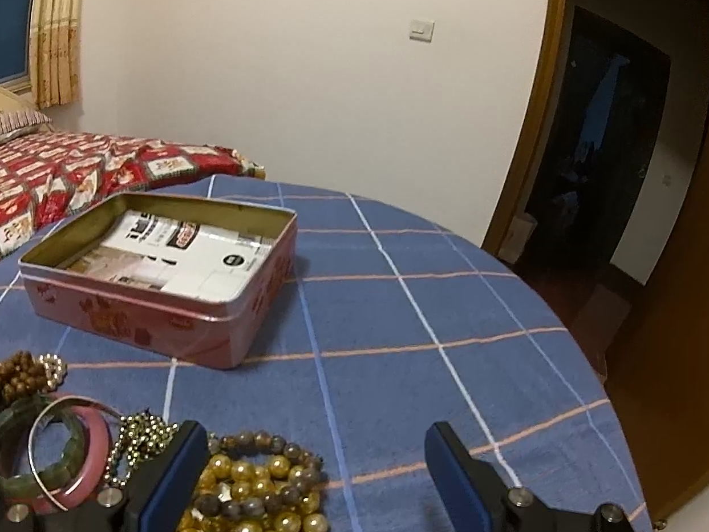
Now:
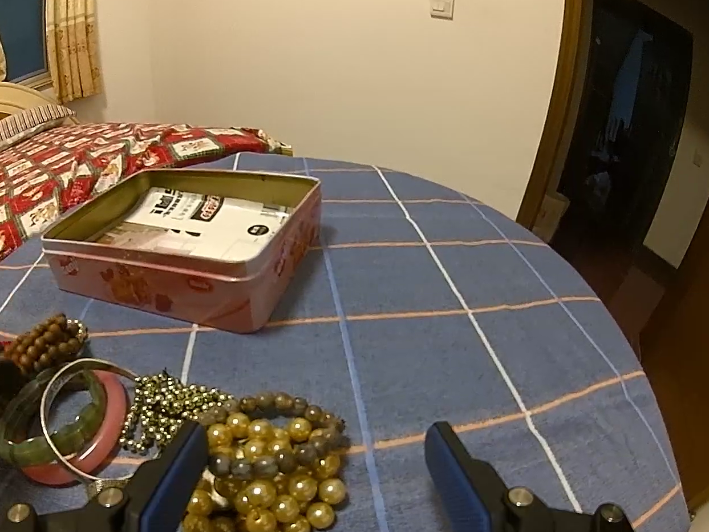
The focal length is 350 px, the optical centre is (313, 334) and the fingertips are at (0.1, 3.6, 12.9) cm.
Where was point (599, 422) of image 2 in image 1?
[564, 450]
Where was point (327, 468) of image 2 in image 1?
[310, 504]
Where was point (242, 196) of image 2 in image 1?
[218, 223]
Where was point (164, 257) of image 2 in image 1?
[143, 293]
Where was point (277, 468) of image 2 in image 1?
[264, 510]
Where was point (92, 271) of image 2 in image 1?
[70, 300]
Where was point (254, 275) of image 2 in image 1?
[234, 315]
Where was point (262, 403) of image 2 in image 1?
[242, 442]
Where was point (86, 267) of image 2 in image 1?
[65, 296]
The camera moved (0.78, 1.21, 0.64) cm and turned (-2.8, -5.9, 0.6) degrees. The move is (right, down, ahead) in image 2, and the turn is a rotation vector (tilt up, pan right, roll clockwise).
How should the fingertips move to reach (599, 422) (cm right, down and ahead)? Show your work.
In image 1: (564, 450)
Lens distortion: too large to triangulate
Estimated depth ≈ 14.9 cm
Right of the camera ≈ 16.7 cm
Down from the camera ≈ 5.1 cm
From the fingertips = (right, down, depth) − fingertips = (16.7, 5.1, 14.9) − (0.1, 3.6, 12.9) = (16.6, 1.5, 2.0) cm
Between the fingers? no
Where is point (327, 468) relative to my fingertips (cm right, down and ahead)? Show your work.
In image 1: (310, 504)
Lens distortion: large, but it mostly cancels out here
Without the rotation = (310, 504) rotated by (2.8, 5.9, -0.6) degrees = (347, 484)
Shift in x = 347 − 327 = 20 px
Pixels from centre = 347 − 313 = 34 px
Depth = (focal length × move right − pixels from centre × move ahead) ÷ shift = (350 × 0.78 − 34 × 0.64) ÷ 20 = (273 − 21.76) ÷ 20 = 251.24 ÷ 20 = 12.6 cm
Right of the camera ≈ 0.5 cm
Down from the camera ≈ 5.1 cm
From the fingertips = (right, down, depth) − fingertips = (0.5, 5.1, 12.6) − (0.1, 3.6, 12.9) = (0.4, 1.5, -0.3) cm
Between the fingers? maybe
